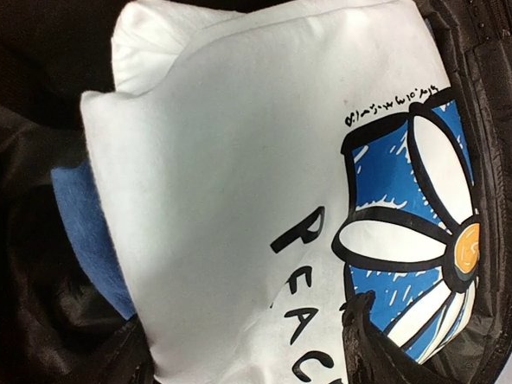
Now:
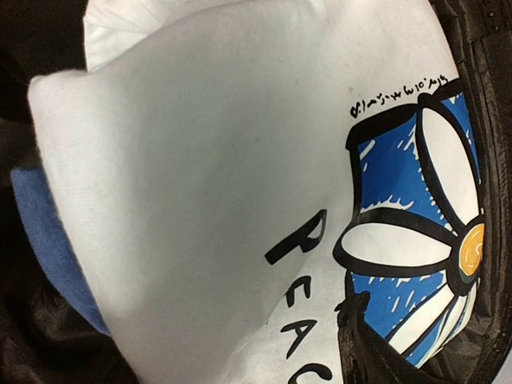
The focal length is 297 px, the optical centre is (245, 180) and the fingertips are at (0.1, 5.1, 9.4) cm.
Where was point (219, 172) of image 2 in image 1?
[231, 171]
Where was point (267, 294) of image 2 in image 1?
[272, 280]
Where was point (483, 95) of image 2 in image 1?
[477, 102]
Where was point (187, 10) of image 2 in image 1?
[206, 38]
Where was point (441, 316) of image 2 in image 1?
[439, 312]
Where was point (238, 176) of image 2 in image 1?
[247, 175]
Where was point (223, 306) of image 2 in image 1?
[234, 286]
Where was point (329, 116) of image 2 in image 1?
[326, 125]
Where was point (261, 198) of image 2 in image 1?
[266, 194]
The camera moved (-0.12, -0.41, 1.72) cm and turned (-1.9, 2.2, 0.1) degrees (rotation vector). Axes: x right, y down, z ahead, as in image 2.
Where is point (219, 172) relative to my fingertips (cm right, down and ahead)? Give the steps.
Same point in image 1: (231, 171)
Lens distortion: small
With the camera's turn undone = (231, 171) rotated by (1.9, -2.2, -0.1) degrees = (219, 161)
Shift in y = 161 - 172 = -11 px
Pixels from centre = 161 - 180 = -19 px
Depth = (focal length * move down - pixels from centre * move ahead) / shift = (297 * (-0.41) - (-19) * 1.72) / (-11) = (-121.77 - (-32.68)) / (-11) = -89.09 / (-11) = 8.1 cm
Right of the camera = (x - centre x) * depth / focal length = (219 - 245) * 8.1 / 297 = -0.7 cm
Down from the camera = (y - centre y) * depth / focal length = (172 - 180) * 8.1 / 297 = -0.2 cm
From the fingertips = (right, down, depth) - fingertips = (-0.7, -0.2, 8.1) - (0.1, 5.1, 9.4) = (-0.8, -5.3, -1.3) cm
Between the fingers? no
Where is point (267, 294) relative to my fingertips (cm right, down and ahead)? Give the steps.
Same point in image 1: (272, 280)
Lens distortion: small
With the camera's turn undone = (272, 280) rotated by (1.9, -2.2, -0.1) degrees = (260, 269)
Shift in y = 269 - 294 = -25 px
Pixels from centre = 269 - 180 = 89 px
Depth = (focal length * move down - pixels from centre * move ahead) / shift = (297 * (-0.41) - 89 * 1.72) / (-25) = (-121.77 - 153.08) / (-25) = -274.85 / (-25) = 11.0 cm
Right of the camera: about 0.9 cm
Down from the camera: about 4.5 cm
From the fingertips = (right, down, depth) - fingertips = (0.9, 4.5, 11.0) - (0.1, 5.1, 9.4) = (0.8, -0.6, 1.6) cm
Between the fingers? no
